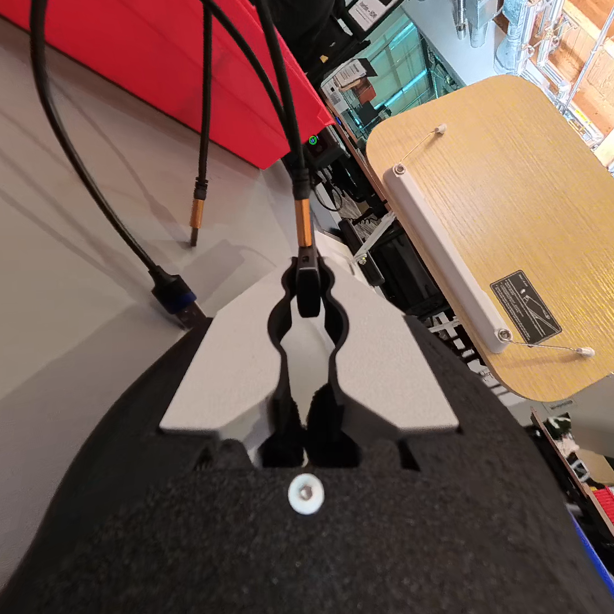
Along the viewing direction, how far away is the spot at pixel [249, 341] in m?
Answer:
0.087 m
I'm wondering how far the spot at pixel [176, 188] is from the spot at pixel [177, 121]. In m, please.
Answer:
0.096 m
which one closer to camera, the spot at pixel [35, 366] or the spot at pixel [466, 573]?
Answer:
The spot at pixel [466, 573]
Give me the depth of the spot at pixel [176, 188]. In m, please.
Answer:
0.213 m
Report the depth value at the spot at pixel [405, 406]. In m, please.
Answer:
0.069 m
